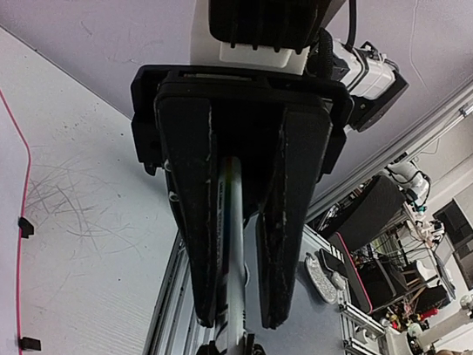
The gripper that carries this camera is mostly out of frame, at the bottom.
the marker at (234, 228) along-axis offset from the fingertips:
3.1 centimeters
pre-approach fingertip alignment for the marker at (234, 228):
right by 0.0 centimeters, up by 3.3 centimeters
